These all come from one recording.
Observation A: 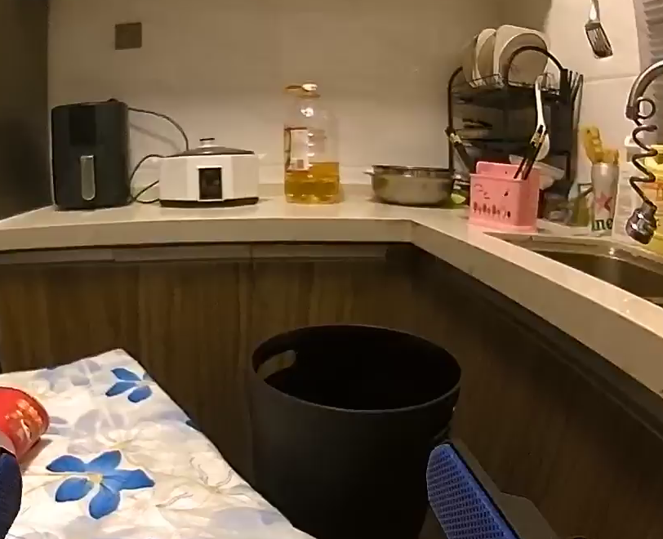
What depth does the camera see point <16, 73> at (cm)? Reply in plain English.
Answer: The camera sees point <16, 73> at a depth of 109.1 cm.
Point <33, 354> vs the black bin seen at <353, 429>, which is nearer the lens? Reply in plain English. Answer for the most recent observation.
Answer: Comparing point <33, 354> with the black bin seen at <353, 429>, the nearer to the camera is the black bin seen at <353, 429>.
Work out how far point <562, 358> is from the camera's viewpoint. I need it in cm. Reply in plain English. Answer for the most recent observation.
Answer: From the lens, point <562, 358> is about 55.2 cm away.
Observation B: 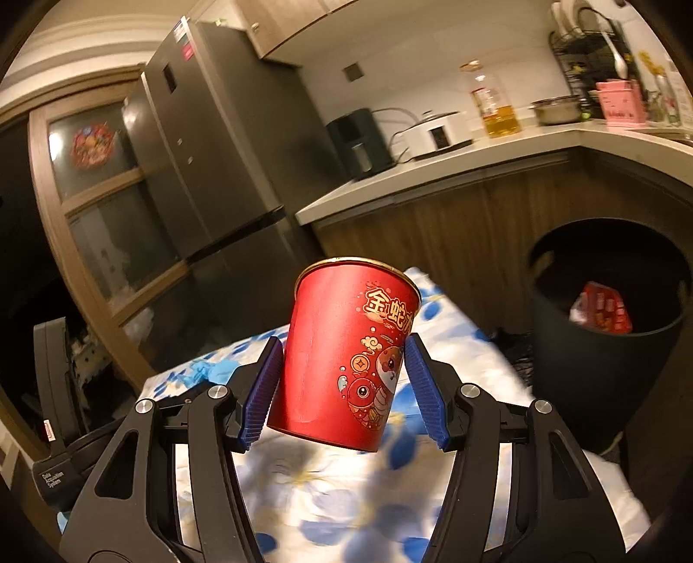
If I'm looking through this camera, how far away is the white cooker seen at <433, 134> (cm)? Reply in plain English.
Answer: The white cooker seen at <433, 134> appears at a camera distance of 81.4 cm.
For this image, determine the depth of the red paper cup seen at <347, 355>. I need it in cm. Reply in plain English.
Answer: The red paper cup seen at <347, 355> has a depth from the camera of 9.7 cm.
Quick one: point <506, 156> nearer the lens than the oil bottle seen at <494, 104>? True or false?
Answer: True.
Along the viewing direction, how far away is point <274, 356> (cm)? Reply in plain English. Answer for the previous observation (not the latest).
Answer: The depth at point <274, 356> is 58.1 cm.
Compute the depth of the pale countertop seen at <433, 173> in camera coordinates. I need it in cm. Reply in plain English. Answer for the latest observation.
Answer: From the lens, the pale countertop seen at <433, 173> is about 68.2 cm away.
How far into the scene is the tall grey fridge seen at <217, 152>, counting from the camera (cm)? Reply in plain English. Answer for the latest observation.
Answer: The image puts the tall grey fridge seen at <217, 152> at a depth of 76.0 cm.
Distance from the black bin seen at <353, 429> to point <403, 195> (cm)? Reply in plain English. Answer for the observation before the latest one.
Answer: Taking depth into account, point <403, 195> and the black bin seen at <353, 429> are 105.6 cm apart.
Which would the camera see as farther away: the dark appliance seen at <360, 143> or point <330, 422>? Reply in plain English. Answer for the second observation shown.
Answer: Of the dark appliance seen at <360, 143> and point <330, 422>, the more remote from the camera is the dark appliance seen at <360, 143>.
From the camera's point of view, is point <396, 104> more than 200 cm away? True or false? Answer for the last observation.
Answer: False.
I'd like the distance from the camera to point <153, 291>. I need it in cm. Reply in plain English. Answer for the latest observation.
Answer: The distance from the camera to point <153, 291> is 104.8 cm.
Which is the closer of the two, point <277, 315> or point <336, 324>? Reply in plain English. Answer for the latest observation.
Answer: Point <277, 315> and point <336, 324> differ in depth, and the closer of them is point <336, 324>.
